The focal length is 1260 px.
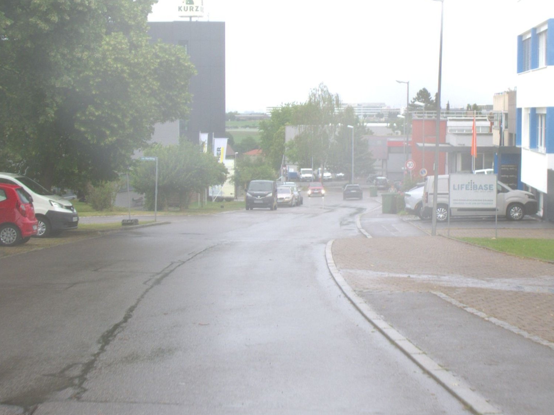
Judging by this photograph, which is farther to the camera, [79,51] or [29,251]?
[29,251]

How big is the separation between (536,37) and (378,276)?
35907 millimetres

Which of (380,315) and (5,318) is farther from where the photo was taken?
(380,315)

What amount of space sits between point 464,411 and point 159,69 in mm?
26490

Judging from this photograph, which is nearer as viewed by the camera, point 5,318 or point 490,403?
point 490,403

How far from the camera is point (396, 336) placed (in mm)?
13502

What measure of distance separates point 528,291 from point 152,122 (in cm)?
2024

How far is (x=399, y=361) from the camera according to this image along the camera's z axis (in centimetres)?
1161

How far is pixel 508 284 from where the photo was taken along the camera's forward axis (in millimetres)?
20010

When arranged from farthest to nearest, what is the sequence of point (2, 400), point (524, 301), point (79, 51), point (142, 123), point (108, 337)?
1. point (142, 123)
2. point (79, 51)
3. point (524, 301)
4. point (108, 337)
5. point (2, 400)

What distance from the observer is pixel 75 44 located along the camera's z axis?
82.1ft

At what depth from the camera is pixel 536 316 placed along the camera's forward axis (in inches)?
598

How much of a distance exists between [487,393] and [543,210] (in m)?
38.7

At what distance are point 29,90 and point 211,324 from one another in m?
15.5

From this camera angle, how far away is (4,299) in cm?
1693

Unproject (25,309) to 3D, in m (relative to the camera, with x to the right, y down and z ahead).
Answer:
(-3.13, 1.27, 15.59)

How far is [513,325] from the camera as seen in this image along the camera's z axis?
1401 cm

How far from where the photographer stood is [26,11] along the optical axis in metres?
25.5

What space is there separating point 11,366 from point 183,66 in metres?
28.4

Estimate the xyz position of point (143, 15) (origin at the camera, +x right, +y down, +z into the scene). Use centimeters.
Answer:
(-396, -567, 3734)

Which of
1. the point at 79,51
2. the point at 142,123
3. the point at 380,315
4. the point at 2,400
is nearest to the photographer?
the point at 2,400

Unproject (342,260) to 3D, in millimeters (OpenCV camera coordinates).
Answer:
(1418, 1149, 27435)

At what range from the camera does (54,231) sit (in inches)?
1377
